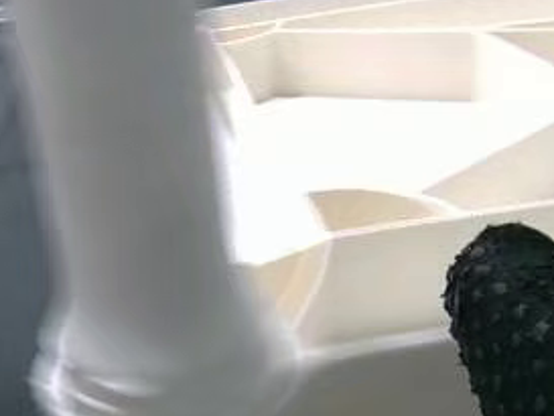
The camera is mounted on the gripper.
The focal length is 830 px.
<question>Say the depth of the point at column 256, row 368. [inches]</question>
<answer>6.1 inches</answer>
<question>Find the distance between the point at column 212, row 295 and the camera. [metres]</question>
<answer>0.147 metres</answer>
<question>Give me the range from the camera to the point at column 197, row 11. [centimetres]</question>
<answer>13.1 centimetres</answer>
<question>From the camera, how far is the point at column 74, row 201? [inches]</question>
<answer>5.4 inches</answer>
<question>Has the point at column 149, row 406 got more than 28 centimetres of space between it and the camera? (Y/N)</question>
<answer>N</answer>
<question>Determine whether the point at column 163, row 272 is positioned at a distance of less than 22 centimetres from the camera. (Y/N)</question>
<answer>Y</answer>
